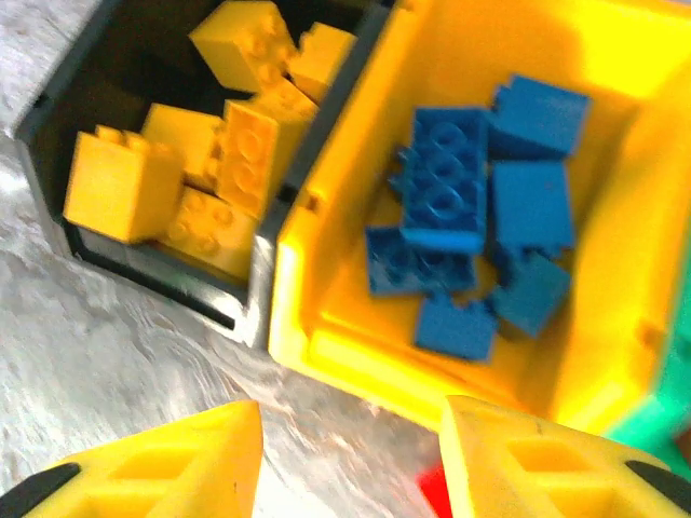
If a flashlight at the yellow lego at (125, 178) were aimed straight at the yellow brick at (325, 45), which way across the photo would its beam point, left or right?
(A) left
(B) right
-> B
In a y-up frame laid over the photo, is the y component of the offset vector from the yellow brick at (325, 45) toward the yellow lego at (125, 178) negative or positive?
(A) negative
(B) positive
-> A
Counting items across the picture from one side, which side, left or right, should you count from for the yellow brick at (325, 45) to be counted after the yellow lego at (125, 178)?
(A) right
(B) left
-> B
